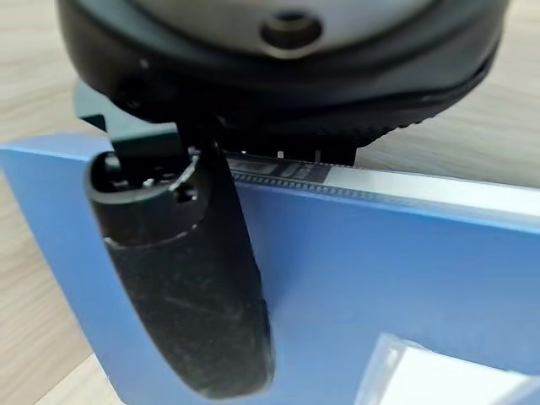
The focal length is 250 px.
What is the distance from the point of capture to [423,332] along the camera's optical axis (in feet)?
0.324

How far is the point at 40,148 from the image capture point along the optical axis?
11.9 cm

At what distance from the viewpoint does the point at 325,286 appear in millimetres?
101

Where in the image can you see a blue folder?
(380, 270)

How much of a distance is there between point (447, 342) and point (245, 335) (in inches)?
3.14

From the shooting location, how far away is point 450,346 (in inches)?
3.92

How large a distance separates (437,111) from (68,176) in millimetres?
140

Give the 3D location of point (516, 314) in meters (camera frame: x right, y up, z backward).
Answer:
(0.084, -0.035, -0.086)

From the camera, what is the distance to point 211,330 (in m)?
0.075

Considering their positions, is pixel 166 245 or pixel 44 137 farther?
pixel 44 137

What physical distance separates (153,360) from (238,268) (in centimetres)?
14.8

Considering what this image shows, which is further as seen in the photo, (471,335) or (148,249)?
(471,335)

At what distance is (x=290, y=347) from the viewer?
4.99 inches

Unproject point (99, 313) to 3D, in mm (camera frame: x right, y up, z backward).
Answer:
(-107, -65, -162)

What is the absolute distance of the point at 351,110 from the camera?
0.189 ft

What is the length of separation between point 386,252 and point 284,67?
0.069 metres

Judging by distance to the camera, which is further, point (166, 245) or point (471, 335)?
point (471, 335)

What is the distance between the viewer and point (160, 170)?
0.060 meters
